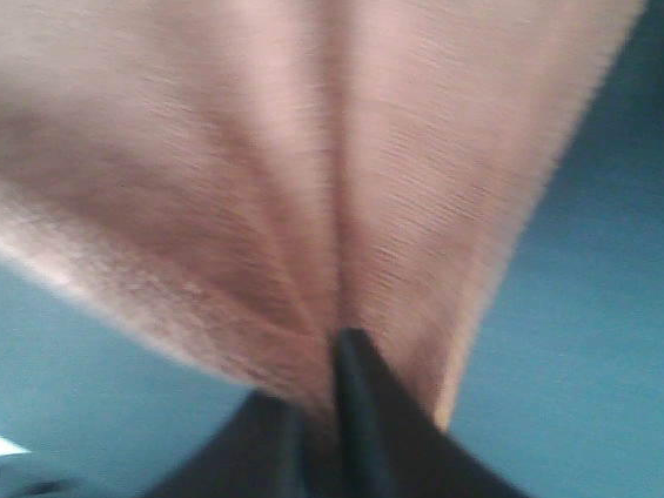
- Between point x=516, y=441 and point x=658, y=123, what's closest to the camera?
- point x=658, y=123
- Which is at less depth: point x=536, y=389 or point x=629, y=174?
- point x=629, y=174
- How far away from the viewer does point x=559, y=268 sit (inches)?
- 7.6 inches
